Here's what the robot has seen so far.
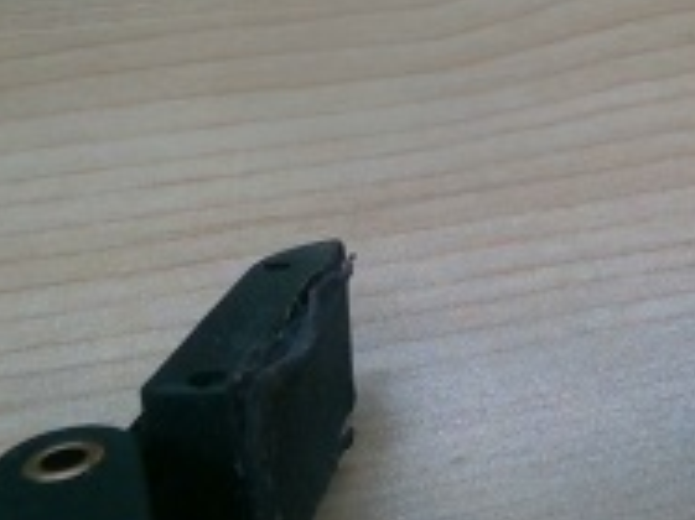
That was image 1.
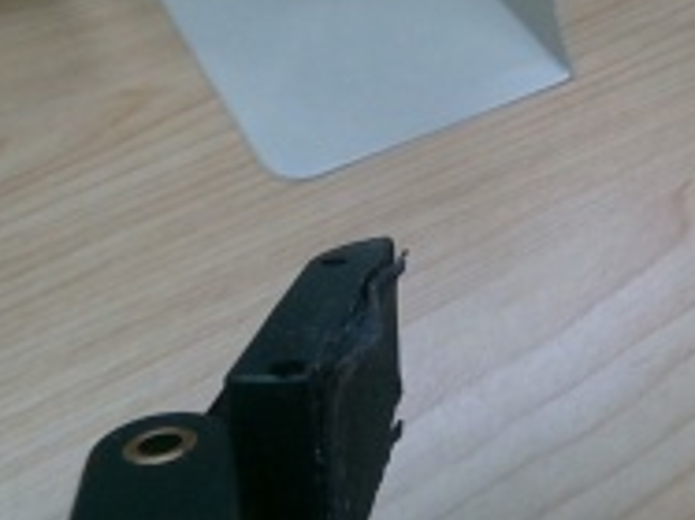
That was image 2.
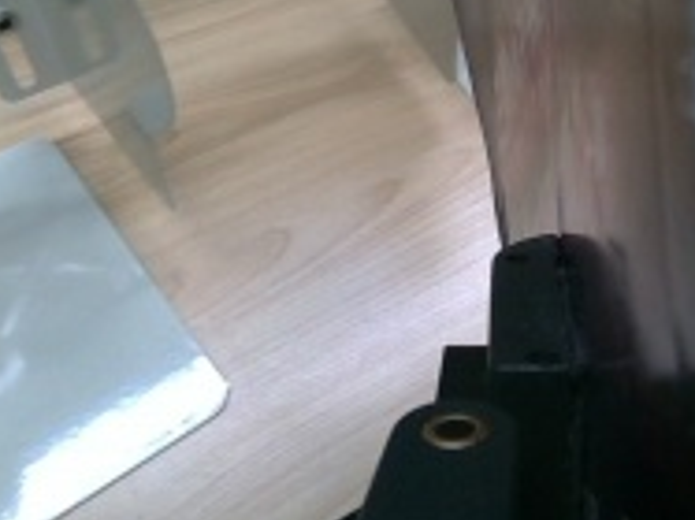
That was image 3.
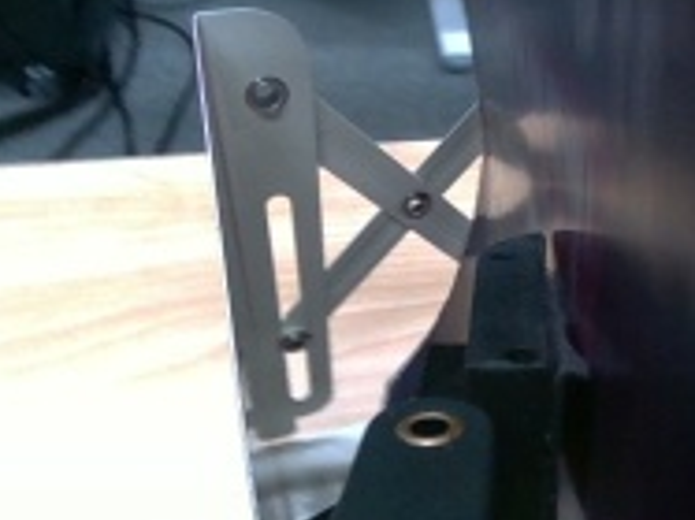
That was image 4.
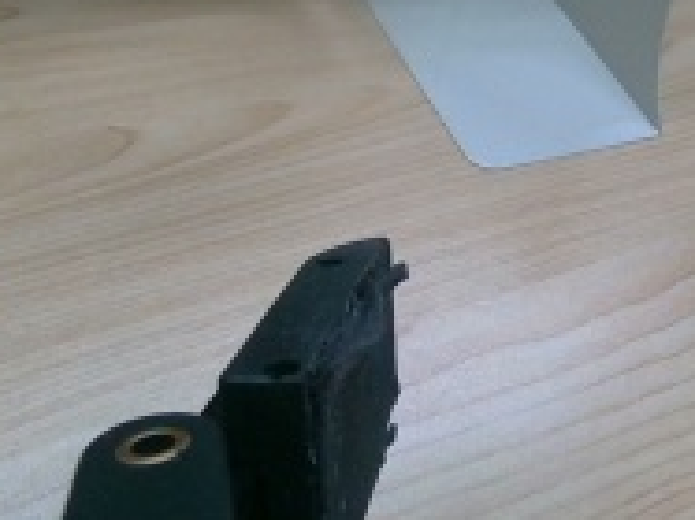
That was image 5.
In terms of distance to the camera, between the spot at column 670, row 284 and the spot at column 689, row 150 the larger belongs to the spot at column 689, row 150.
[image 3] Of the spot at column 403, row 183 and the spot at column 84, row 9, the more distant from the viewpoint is the spot at column 403, row 183.
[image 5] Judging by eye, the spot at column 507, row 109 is 29 cm from the camera.
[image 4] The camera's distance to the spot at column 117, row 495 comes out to 29 cm.
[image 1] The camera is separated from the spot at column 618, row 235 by 12 cm.
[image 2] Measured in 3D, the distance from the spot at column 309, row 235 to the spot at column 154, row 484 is 12 cm.
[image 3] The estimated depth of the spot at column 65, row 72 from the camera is 32 cm.
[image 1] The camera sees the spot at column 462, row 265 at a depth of 12 cm.
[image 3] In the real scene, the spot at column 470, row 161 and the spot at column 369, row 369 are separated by 10 cm, point to point.
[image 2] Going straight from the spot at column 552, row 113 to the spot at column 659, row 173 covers 3 cm.
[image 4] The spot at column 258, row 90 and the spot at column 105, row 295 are 18 cm apart.
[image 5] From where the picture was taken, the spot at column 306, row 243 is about 24 cm away.
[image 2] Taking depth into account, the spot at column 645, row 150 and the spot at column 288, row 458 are 15 cm apart.
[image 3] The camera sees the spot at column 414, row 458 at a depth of 7 cm.
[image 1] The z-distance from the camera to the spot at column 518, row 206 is 12 cm.
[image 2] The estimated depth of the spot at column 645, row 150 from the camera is 19 cm.
